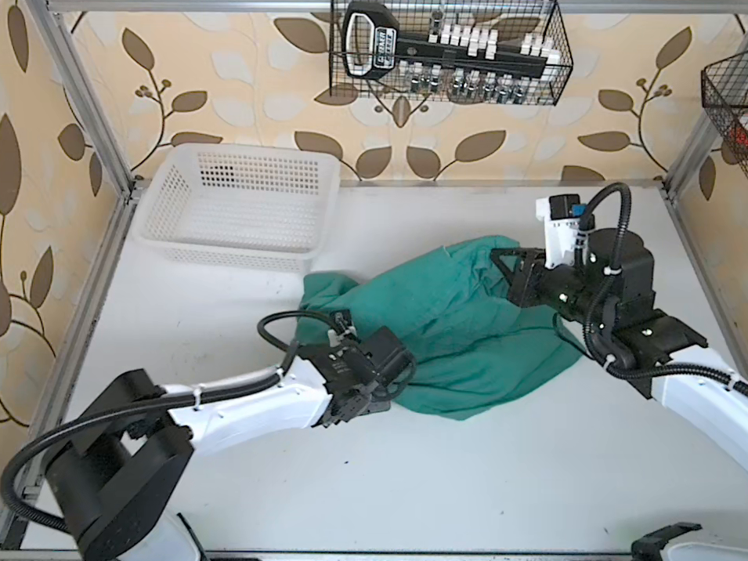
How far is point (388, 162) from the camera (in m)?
1.229
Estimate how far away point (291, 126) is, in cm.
115.7
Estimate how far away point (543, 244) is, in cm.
72.3
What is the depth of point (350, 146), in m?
1.193
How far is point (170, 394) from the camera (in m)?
0.486
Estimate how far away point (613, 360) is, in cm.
61.0
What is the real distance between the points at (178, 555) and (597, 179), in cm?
107.6
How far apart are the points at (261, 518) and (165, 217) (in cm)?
56.6
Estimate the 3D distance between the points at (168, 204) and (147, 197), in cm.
5.0
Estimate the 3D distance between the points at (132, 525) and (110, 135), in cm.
90.3
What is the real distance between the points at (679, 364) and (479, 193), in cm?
69.9
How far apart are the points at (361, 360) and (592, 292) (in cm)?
27.5
